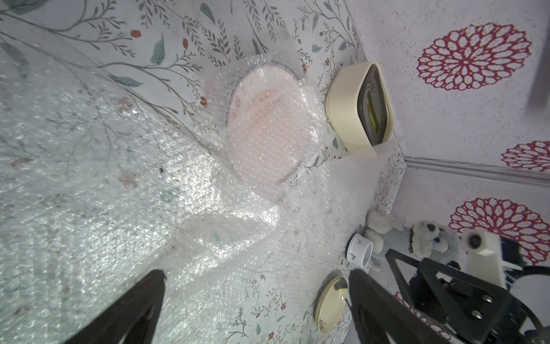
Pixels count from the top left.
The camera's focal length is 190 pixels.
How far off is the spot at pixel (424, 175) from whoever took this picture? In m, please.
0.79 m.
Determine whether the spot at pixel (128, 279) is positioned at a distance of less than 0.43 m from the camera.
Yes.
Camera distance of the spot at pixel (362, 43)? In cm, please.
45 cm.
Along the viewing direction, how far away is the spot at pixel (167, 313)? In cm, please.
26 cm.
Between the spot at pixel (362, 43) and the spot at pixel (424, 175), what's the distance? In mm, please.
623 mm.
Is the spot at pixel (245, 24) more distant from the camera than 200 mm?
Yes.
